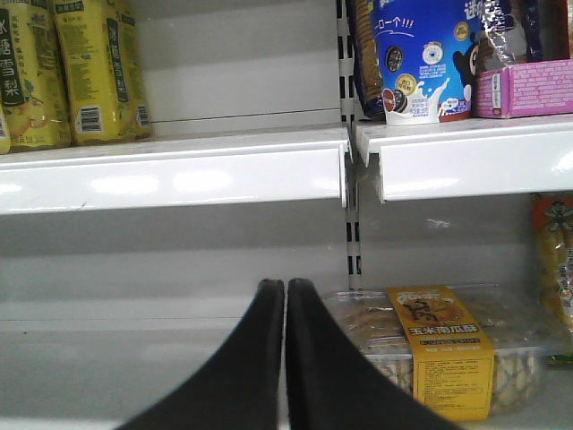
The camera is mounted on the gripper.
**How far is the point at (284,348) from where the picture was taken, in cm?**
10.3 cm

**Estimate how far from the lens the yellow sleeve seen at (444,355) is. (Unit: cm)**
41.0 cm

**For this photo, is the point at (444,329) or the point at (505,215) closer to the camera?**
the point at (444,329)

**please estimate depth for the point at (149,93)
(Unit: cm)**
61.1 cm

**which of the point at (412,143) and the point at (430,328) does the camera see from farther away**
the point at (430,328)

